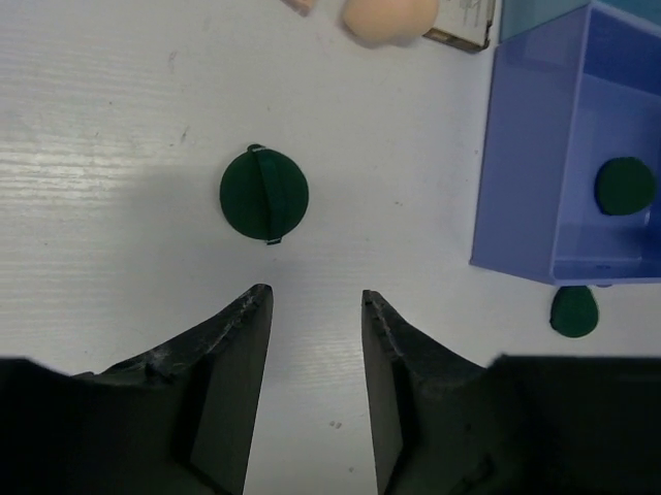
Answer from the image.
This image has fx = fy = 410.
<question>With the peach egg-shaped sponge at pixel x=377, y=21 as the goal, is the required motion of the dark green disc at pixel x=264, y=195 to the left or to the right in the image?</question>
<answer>Right.</answer>
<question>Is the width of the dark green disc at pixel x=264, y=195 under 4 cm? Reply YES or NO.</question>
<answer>NO.</answer>
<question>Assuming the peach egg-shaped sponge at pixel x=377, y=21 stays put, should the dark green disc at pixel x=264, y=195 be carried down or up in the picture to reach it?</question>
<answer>Up.</answer>
